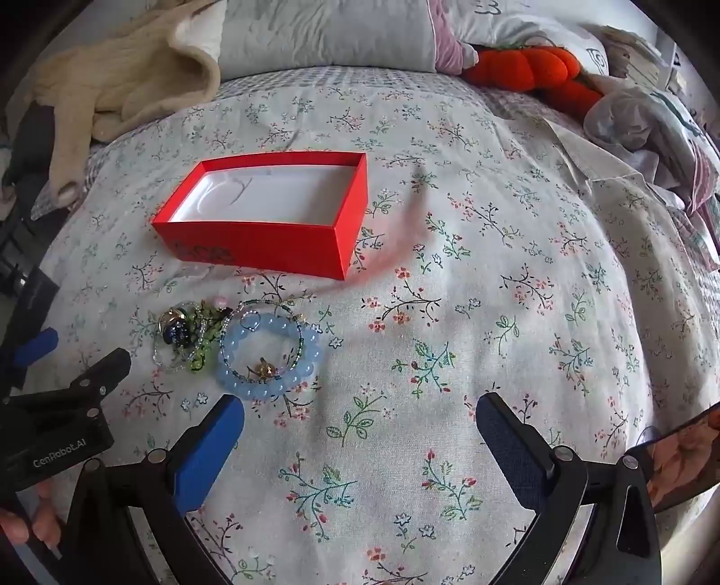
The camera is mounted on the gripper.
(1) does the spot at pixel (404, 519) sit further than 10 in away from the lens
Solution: Nope.
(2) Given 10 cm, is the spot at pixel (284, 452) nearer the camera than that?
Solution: Nope.
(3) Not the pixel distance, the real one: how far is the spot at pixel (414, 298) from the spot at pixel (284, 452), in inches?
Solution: The distance is about 5.6 in.
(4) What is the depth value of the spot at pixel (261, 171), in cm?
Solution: Roughly 22.4 cm.
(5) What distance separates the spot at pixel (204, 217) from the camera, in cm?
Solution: Maybe 21.3 cm.
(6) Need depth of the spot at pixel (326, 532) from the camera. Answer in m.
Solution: That's 0.128 m.
